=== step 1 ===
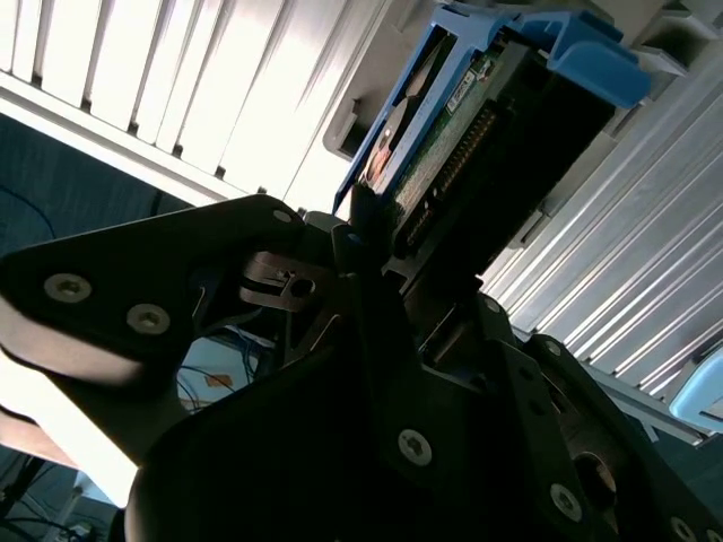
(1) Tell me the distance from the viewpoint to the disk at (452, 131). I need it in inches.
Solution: 4.7 inches
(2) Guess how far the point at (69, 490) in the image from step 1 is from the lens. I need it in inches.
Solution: 75.5 inches
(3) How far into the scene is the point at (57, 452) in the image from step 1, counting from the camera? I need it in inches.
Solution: 3.4 inches
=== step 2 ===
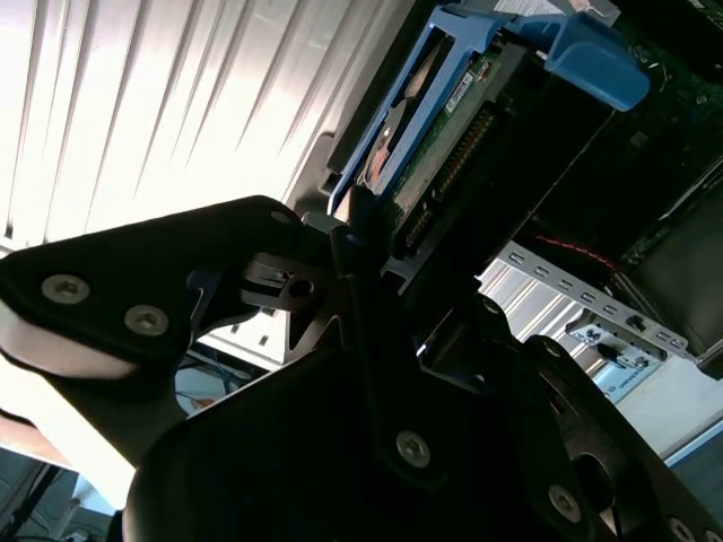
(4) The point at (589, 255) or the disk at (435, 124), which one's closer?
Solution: the disk at (435, 124)
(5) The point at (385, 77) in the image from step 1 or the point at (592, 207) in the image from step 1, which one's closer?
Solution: the point at (385, 77) in the image from step 1
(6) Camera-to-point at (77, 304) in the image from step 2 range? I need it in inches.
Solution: 2.8 inches
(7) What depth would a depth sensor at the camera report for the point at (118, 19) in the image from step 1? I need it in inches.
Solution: 13.1 inches
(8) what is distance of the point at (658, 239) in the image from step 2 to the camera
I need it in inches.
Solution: 18.3 inches
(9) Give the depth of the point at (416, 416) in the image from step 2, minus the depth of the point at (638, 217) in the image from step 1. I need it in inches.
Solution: -13.0 inches
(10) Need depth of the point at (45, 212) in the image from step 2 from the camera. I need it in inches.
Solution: 19.4 inches
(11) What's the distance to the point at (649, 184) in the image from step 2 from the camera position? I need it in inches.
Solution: 15.7 inches
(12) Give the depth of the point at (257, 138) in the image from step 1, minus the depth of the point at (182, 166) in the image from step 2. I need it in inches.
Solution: -3.2 inches
